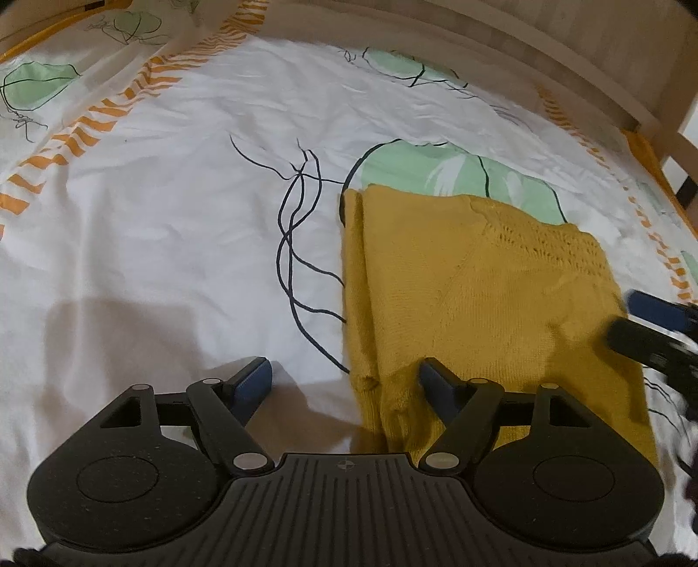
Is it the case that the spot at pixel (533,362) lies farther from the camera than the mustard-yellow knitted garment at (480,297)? no
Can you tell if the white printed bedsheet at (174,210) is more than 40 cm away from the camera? no
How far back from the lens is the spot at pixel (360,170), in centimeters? 25.8 cm from the camera.
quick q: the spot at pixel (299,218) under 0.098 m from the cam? no
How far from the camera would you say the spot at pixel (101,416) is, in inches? I'd estimate 2.6 in.
